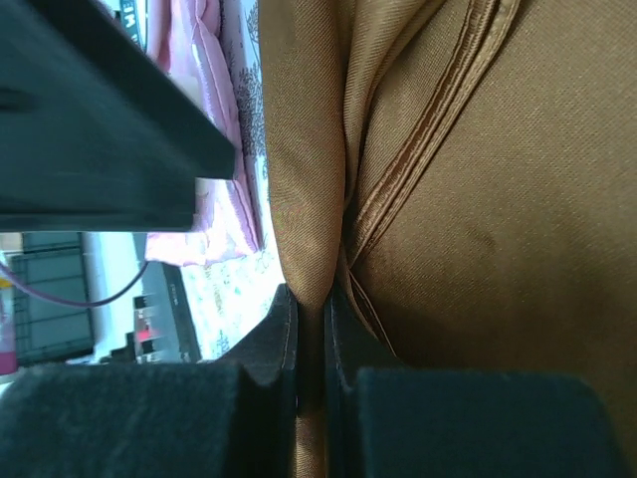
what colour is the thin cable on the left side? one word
Purple
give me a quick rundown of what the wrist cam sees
Dark gripper jaws are at the bottom of the view, closed around a fold of brown fabric that fills most of the right side. Another dark, flat-sided part sticks in from the upper left, partly blocking a pink folded item on a light patterned surface. Further back on the left there's a thin cable and some blurry background clutter.
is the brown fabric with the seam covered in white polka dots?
No, the brown fabric is plain, with no polka dots.
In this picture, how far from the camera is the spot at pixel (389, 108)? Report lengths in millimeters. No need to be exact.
108mm
